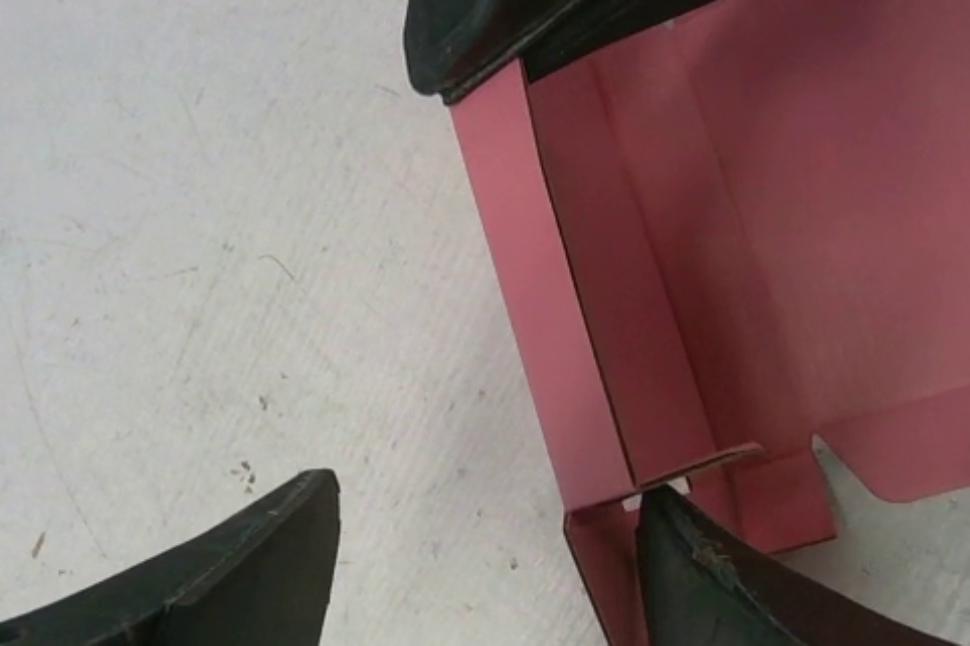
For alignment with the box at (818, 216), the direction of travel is right.
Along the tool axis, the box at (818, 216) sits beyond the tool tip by 8.1 cm.
